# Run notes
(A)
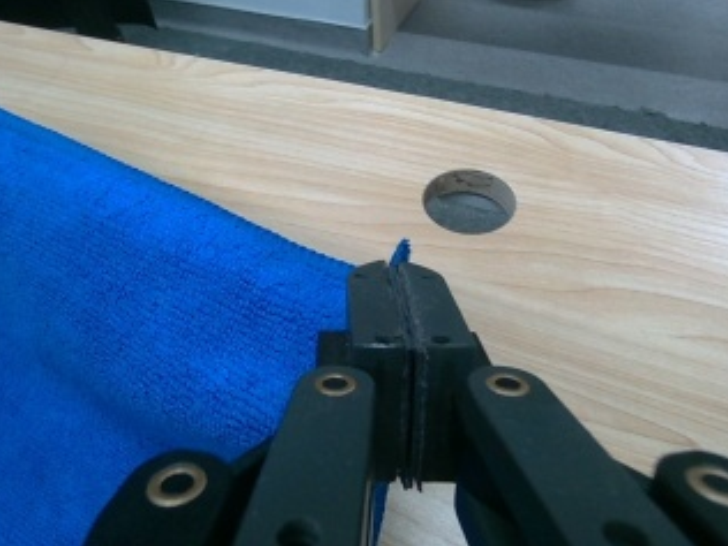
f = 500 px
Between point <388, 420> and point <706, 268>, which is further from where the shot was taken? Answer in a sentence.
That would be point <706, 268>.
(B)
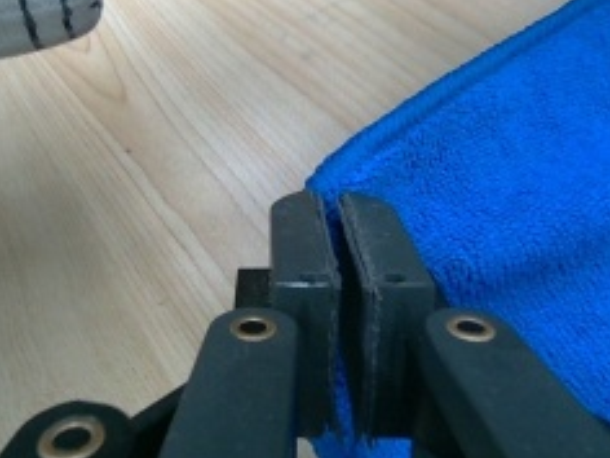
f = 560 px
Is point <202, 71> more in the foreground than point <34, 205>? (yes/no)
No.
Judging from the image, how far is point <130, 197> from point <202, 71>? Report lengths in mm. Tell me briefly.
Straight line: 66 mm.
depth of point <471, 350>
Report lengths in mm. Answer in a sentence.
It's about 68 mm away.
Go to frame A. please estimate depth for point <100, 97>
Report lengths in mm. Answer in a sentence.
Point <100, 97> sits about 358 mm away.
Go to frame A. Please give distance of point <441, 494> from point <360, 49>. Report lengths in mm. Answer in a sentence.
That's roughly 1476 mm.
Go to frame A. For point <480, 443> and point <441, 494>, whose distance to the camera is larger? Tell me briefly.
Looks like point <441, 494>.
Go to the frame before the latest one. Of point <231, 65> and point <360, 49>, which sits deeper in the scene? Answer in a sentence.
The more distant is point <360, 49>.
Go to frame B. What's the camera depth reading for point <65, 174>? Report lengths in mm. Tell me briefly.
Approximately 200 mm.
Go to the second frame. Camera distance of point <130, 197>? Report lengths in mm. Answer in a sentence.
It's 192 mm away.
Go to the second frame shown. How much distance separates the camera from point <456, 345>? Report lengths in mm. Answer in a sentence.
The camera is 69 mm from point <456, 345>.
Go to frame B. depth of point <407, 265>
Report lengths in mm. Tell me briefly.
About 83 mm.
